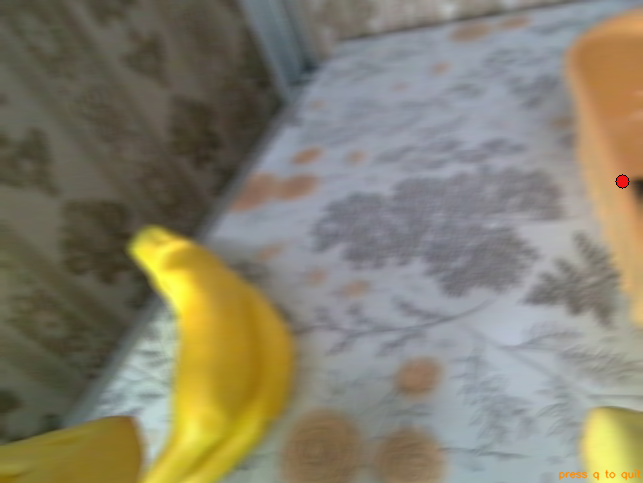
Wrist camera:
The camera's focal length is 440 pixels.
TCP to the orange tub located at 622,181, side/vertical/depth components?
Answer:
9.7cm right / 3.2cm up / 9.0cm forward.
